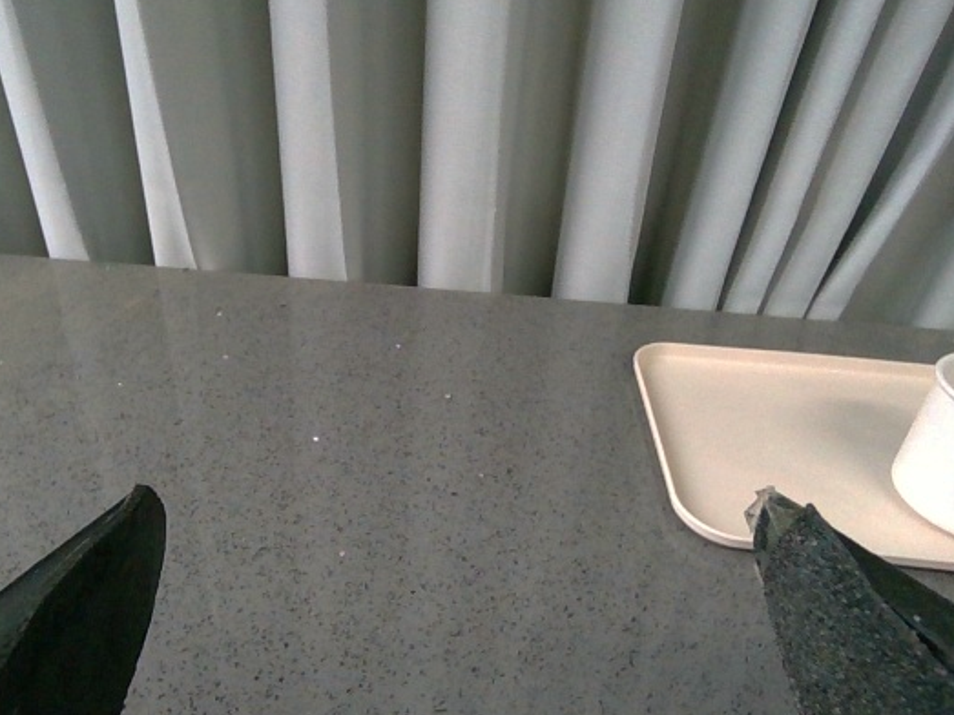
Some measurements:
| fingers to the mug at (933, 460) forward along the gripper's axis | 25 cm. |
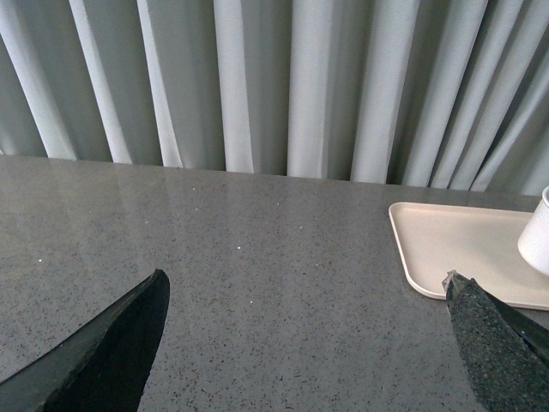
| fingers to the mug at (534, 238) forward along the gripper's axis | 25 cm. |
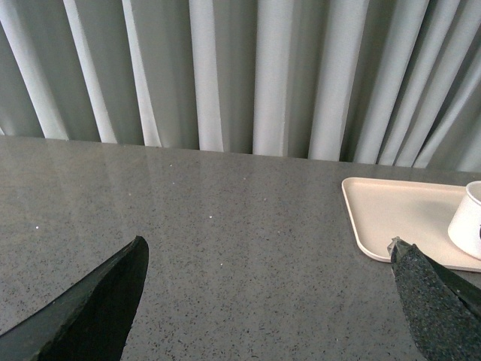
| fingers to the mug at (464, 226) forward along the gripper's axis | 25 cm. |
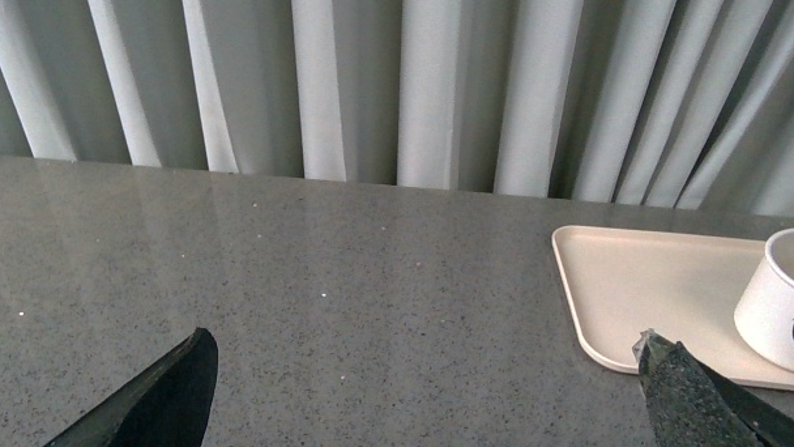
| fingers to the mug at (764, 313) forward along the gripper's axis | 25 cm. |
